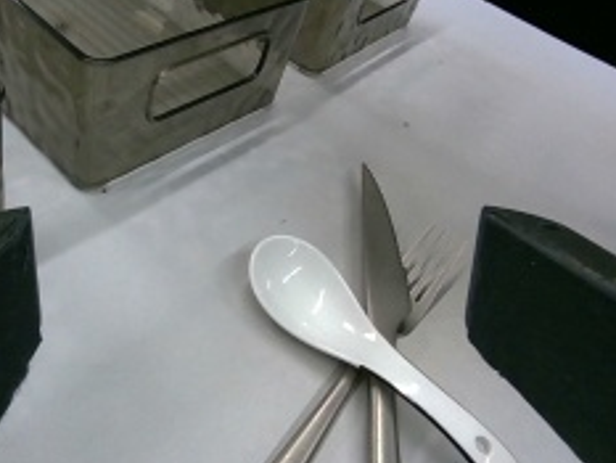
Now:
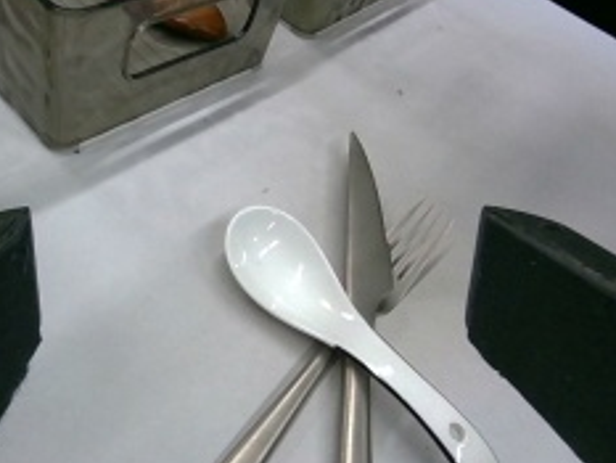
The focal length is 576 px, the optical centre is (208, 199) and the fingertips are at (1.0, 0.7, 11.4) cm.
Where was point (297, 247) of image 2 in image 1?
[317, 273]
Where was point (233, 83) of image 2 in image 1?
[247, 122]
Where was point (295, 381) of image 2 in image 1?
[323, 401]
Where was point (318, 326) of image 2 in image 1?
[342, 347]
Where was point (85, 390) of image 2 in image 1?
[122, 414]
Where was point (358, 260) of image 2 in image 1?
[375, 283]
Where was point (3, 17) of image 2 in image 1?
[35, 69]
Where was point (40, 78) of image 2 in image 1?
[71, 123]
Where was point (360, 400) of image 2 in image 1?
[387, 419]
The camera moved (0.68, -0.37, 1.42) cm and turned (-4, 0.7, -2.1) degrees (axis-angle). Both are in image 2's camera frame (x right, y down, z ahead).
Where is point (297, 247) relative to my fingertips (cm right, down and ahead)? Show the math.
In image 1: (317, 273)
Lens distortion: small
Corrected for the turn = (317, 273) rotated by (4, -0.7, 2.1) degrees = (307, 236)
Shift in y = 236 - 247 = -11 px
Pixels from centre = 236 - 199 = 37 px
Depth = (focal length · move down - pixels from centre · move ahead) / shift = (576 · (-0.37) - 37 · 1.42) / (-11) = (-213.12 - 52.54) / (-11) = -265.66 / (-11) = 24.2 cm
Right of the camera = (x - centre x) · depth / focal length = (297 - 208) · 24.2 / 576 = 3.7 cm
Down from the camera = (y - centre y) · depth / focal length = (247 - 199) · 24.2 / 576 = 2.0 cm
Offset = (right, down, depth) - fingertips = (3.7, 2.0, 24.2) - (1.0, 0.7, 11.4) = (2.7, 1.3, 12.8) cm
Between the fingers? no
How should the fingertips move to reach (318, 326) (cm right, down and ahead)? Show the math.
In image 1: (342, 347)
Lens distortion: small
Corrected for the turn = (342, 347) rotated by (4, -0.7, 2.1) degrees = (328, 309)
Shift in y = 309 - 326 = -17 px
Pixels from centre = 309 - 199 = 110 px
Depth = (focal length · move down - pixels from centre · move ahead) / shift = (576 · (-0.37) - 110 · 1.42) / (-17) = (-213.12 - 156.2) / (-17) = -369.32 / (-17) = 21.7 cm
Right of the camera = (x - centre x) · depth / focal length = (318 - 208) · 21.7 / 576 = 4.1 cm
Down from the camera = (y - centre y) · depth / focal length = (326 - 199) · 21.7 / 576 = 4.8 cm
Offset = (right, down, depth) - fingertips = (4.1, 4.8, 21.7) - (1.0, 0.7, 11.4) = (3.1, 4.1, 10.3) cm
Between the fingers? no
